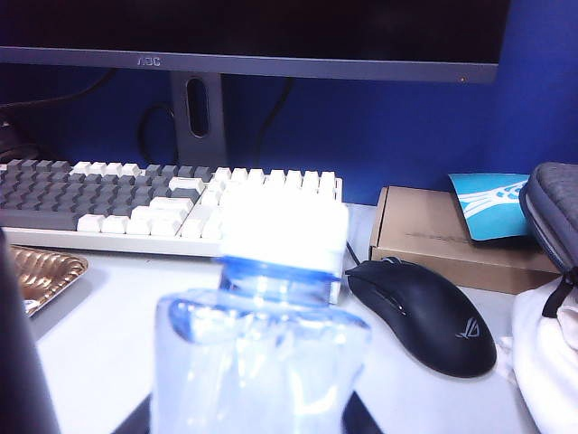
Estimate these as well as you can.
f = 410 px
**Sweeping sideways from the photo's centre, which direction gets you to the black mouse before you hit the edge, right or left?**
right

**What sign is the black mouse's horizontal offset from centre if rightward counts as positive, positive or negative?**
positive

